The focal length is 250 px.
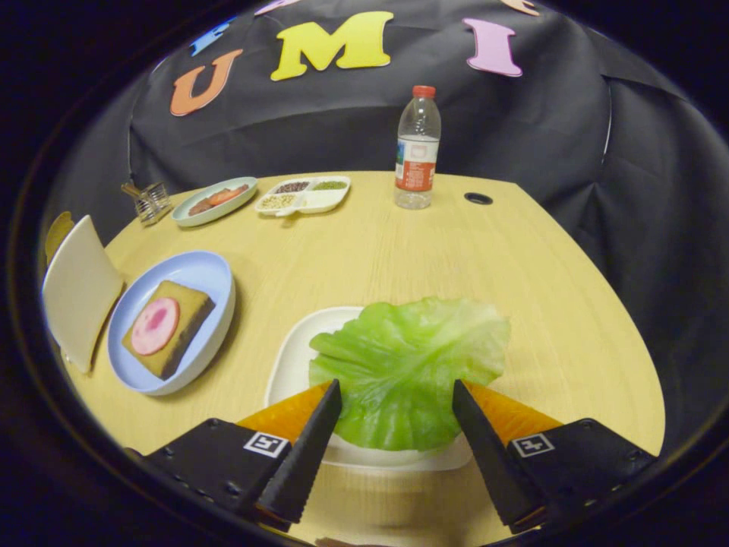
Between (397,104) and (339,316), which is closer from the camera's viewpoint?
(339,316)

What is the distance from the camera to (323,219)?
1.188 feet

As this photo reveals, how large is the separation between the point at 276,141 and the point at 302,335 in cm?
69.9

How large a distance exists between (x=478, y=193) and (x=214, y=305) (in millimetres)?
483

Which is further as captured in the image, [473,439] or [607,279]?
[607,279]

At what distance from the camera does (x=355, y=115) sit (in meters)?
0.543

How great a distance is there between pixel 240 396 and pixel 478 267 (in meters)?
0.281

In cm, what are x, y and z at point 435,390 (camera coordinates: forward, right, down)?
(13.1, 4.1, 8.4)

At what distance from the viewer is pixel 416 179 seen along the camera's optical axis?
1.078 feet

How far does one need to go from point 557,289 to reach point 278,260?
33.6cm

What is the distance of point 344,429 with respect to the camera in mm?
122

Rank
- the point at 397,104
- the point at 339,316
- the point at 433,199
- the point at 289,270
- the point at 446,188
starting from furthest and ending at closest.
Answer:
the point at 397,104, the point at 446,188, the point at 433,199, the point at 289,270, the point at 339,316

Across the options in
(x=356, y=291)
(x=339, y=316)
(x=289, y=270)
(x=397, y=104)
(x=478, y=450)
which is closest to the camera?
(x=478, y=450)

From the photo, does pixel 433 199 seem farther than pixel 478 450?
Yes

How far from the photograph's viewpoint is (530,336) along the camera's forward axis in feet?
0.573

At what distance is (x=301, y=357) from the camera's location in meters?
0.179

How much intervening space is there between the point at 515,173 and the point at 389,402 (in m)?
0.764

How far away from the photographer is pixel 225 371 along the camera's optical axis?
17.4 cm

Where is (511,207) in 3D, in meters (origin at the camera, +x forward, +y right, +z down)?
(0.379, 0.266, -0.144)

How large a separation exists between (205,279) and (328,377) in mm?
209

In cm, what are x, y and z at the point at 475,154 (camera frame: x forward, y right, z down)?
(57.9, 30.5, -40.5)

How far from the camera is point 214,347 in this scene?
173 mm

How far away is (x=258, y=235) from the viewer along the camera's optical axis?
1.129 feet
